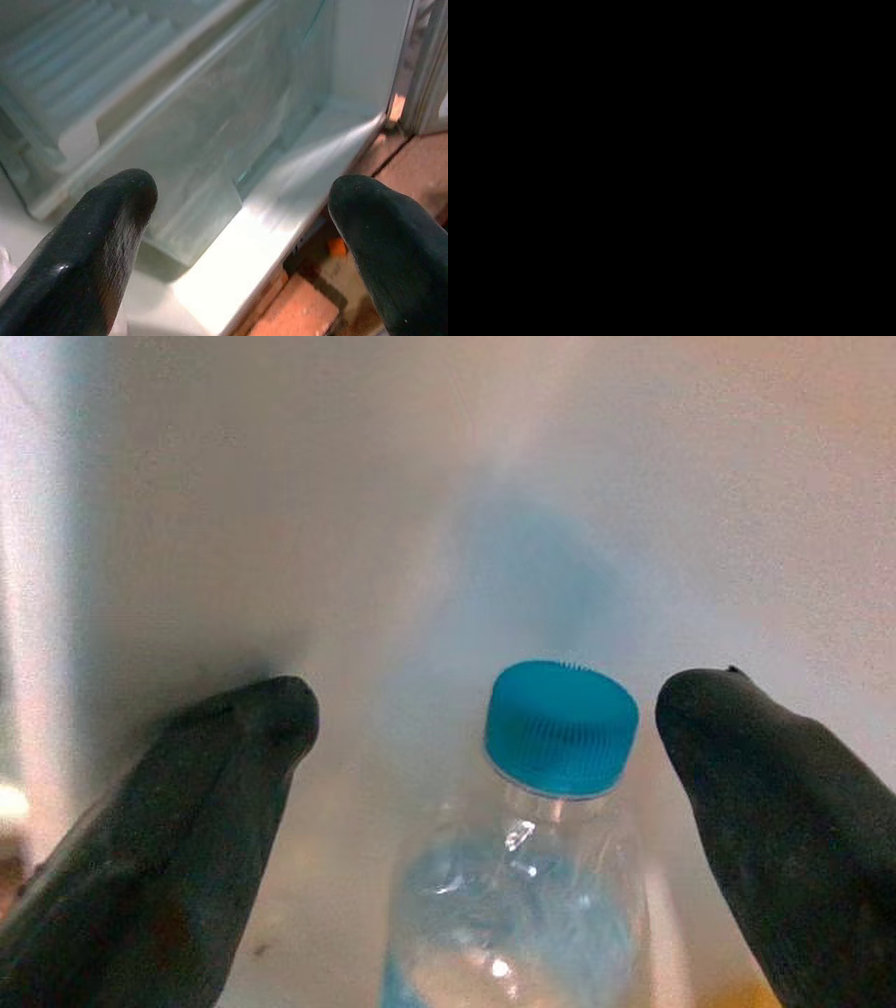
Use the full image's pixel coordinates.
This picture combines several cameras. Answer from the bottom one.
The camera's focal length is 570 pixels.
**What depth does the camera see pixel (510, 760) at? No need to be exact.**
10 cm.

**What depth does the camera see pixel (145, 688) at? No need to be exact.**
7 cm.

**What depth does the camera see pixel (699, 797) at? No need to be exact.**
9 cm.

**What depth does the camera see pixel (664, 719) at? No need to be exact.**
9 cm.

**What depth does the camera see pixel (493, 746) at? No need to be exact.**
10 cm.

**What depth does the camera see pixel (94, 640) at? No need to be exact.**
7 cm.

